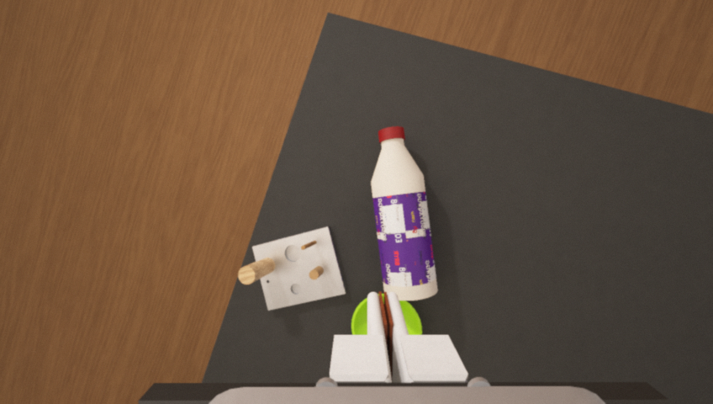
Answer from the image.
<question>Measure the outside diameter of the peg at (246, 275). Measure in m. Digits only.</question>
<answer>0.02</answer>
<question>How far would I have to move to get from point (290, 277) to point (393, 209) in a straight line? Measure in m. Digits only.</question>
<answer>0.17</answer>
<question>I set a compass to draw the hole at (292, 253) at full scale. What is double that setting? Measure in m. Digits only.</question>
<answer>0.02</answer>
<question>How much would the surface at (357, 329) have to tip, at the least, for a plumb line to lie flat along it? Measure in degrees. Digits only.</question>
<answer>43</answer>
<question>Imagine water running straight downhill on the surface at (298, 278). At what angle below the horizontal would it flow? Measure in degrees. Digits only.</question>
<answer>0</answer>
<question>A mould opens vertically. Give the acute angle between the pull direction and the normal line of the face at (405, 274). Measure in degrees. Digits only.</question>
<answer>4</answer>
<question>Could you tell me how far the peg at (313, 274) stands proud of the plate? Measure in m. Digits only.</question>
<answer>0.02</answer>
